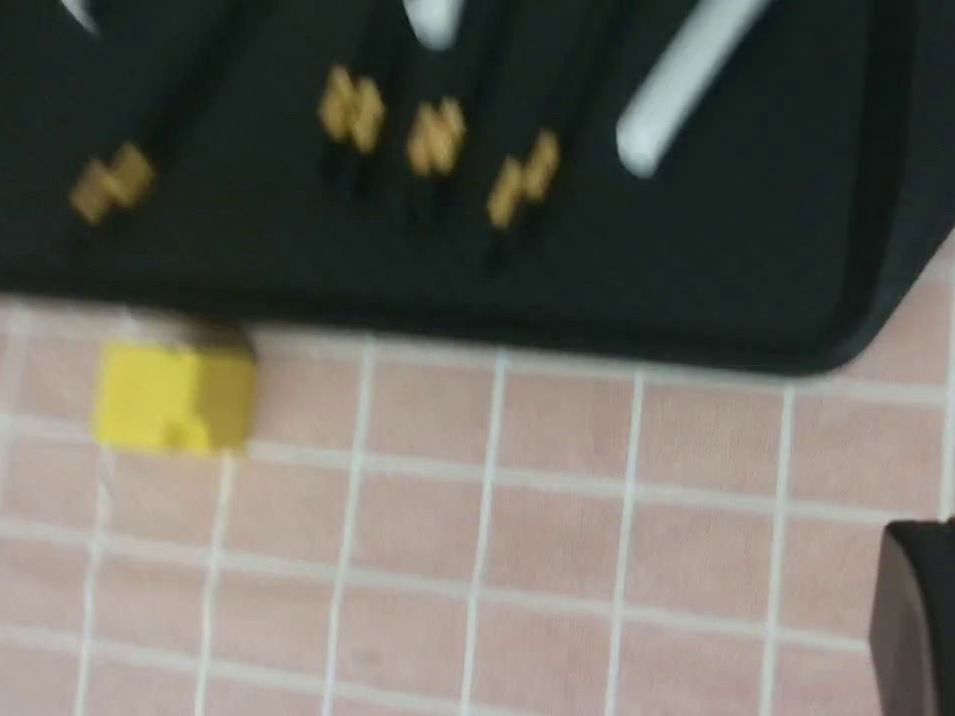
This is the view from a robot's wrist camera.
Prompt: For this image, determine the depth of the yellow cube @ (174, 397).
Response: It's 300 millimetres away.

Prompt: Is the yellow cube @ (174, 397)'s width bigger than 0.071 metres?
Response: no

